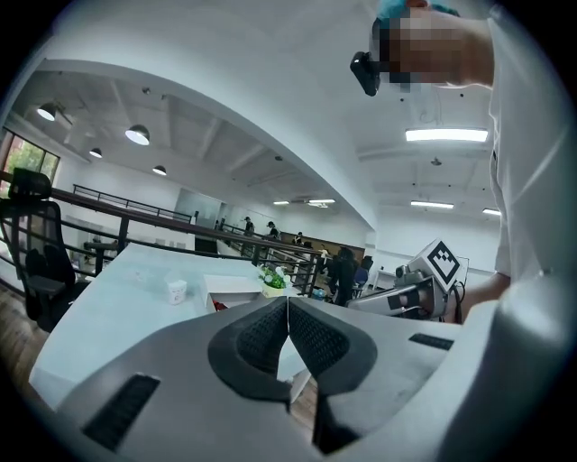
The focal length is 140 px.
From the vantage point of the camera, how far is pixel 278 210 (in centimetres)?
735.0

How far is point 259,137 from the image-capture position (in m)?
1.455

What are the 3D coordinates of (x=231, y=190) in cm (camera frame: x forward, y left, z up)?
(629.2, 279.1, 194.9)

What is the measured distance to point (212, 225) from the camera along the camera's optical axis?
6.268 meters

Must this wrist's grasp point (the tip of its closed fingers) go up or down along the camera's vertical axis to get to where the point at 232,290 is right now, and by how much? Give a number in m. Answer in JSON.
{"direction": "down", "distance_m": 0.199}

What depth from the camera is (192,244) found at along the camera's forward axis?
4.189m

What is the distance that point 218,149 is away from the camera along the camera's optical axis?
171.30 inches

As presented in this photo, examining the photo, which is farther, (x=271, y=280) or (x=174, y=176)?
(x=174, y=176)

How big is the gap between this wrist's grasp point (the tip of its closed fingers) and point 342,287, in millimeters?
1649

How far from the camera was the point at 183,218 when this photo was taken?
17.619 feet

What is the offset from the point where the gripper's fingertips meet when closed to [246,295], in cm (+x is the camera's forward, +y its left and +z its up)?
(46.2, 19.6, -24.5)

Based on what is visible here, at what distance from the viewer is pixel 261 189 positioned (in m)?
6.810

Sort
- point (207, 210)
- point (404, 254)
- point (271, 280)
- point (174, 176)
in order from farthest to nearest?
point (207, 210) → point (174, 176) → point (404, 254) → point (271, 280)

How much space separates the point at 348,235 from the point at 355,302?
228.20 inches

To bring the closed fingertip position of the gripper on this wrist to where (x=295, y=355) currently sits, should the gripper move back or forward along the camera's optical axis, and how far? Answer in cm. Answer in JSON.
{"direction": "forward", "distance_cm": 23.0}

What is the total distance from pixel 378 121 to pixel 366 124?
0.247 m

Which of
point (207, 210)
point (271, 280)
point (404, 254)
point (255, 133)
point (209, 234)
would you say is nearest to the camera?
point (271, 280)

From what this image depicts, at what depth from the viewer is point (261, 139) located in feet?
4.839

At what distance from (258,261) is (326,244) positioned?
4.827 metres

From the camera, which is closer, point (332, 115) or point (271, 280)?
point (271, 280)

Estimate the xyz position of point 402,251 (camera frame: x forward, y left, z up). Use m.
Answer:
(4.056, -4.168, -0.767)

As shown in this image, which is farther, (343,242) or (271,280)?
(343,242)

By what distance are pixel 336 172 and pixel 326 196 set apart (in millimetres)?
3499

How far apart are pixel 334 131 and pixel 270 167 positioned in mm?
3111

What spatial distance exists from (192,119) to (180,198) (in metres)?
3.633

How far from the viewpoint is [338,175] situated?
245.1cm

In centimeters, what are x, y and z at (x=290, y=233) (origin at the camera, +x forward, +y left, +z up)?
(676.1, -14.6, -15.1)
